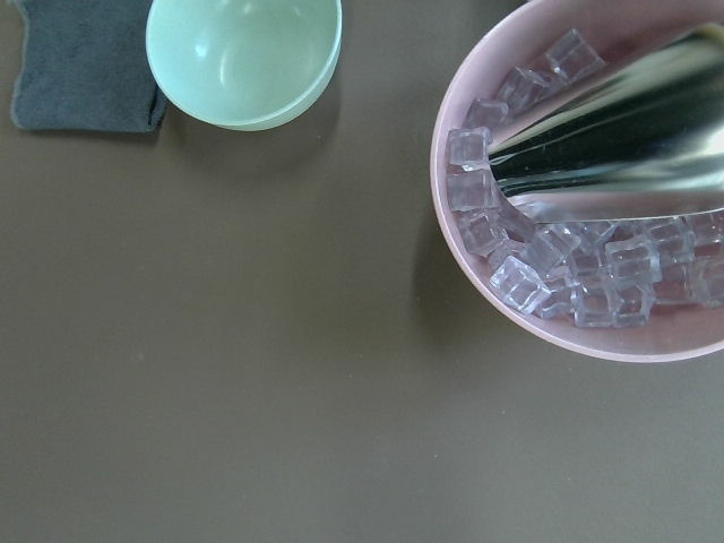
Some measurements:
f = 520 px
What's the camera's distance to point (395, 137)? Reply in plain English.
=> It's roughly 38.1 cm from the lens.
Who is nearer to the camera, point (553, 60) or point (312, 437)? Reply in plain English.
=> Point (553, 60) is closer.
Camera distance of point (618, 467)? Reply in plain English.
=> The camera is 33.7 cm from point (618, 467).
What's the depth to point (375, 289)? Reply in plain English.
=> I'd estimate 37.2 cm.
How far does point (170, 471) lie from the point of view of this shot? Reply in plain English.
=> That's 38.0 cm.
What's the depth to point (514, 462)? Reply in plain English.
=> 34.7 cm or so.
I'm wondering how far point (170, 471) is from point (395, 137). Reply in plain English.
=> Looks like 29.3 cm.
